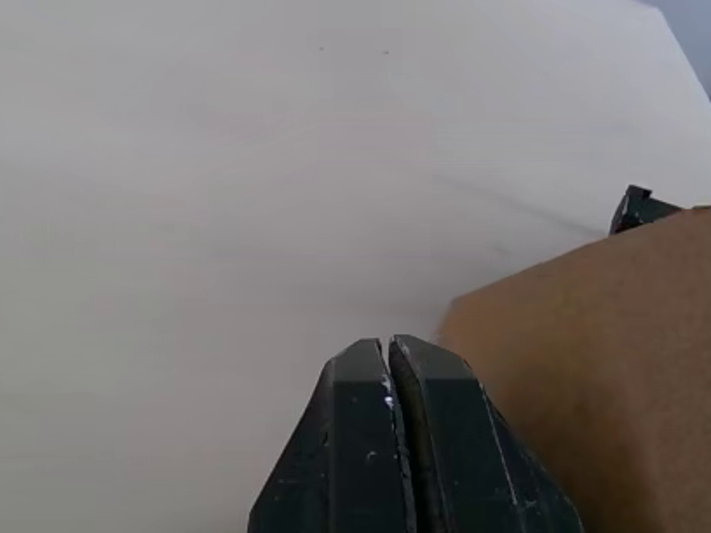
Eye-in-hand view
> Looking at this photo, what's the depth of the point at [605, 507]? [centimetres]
8.0 cm
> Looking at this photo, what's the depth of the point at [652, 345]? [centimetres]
9.0 cm
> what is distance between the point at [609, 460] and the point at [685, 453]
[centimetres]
0.9 cm
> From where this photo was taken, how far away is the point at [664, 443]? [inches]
3.2 in
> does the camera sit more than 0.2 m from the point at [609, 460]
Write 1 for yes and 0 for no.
0
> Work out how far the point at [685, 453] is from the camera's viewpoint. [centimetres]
8.2 cm
